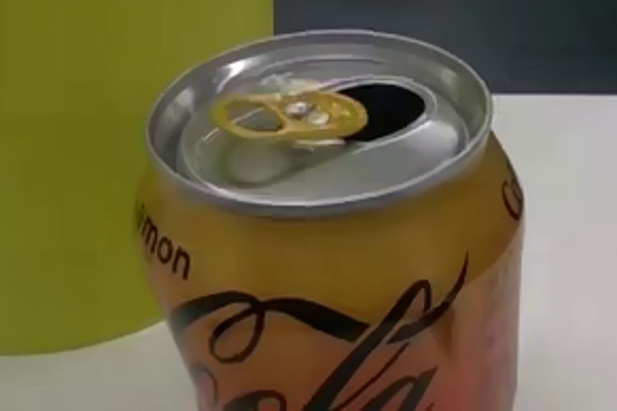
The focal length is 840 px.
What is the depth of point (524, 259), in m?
0.280
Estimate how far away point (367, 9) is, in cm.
212.6
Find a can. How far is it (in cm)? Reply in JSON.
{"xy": [342, 346], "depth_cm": 11.7}
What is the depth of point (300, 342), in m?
0.116
